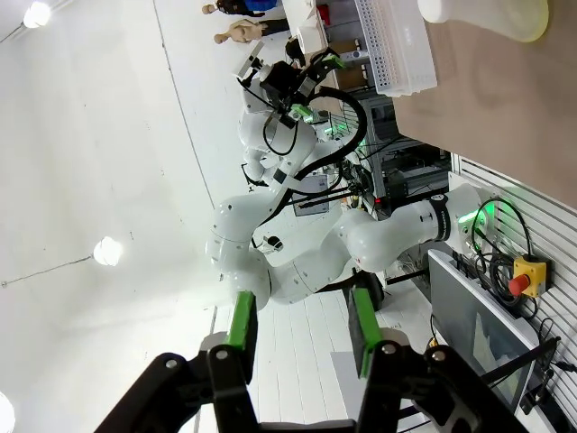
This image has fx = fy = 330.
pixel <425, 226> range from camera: 785 mm
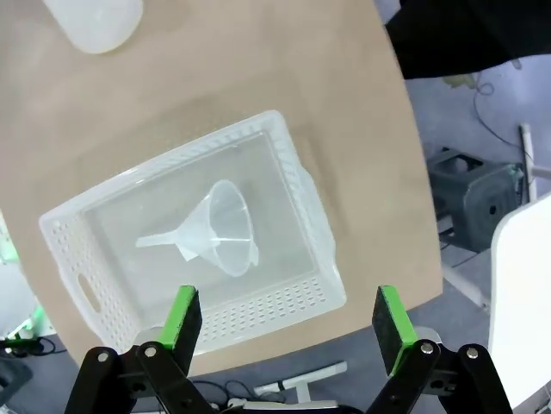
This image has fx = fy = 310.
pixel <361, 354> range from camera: 1533 mm
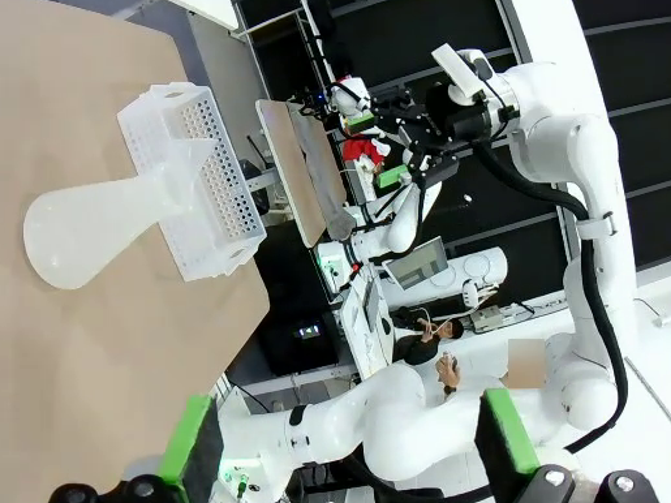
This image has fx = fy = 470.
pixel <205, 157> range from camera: 744 mm
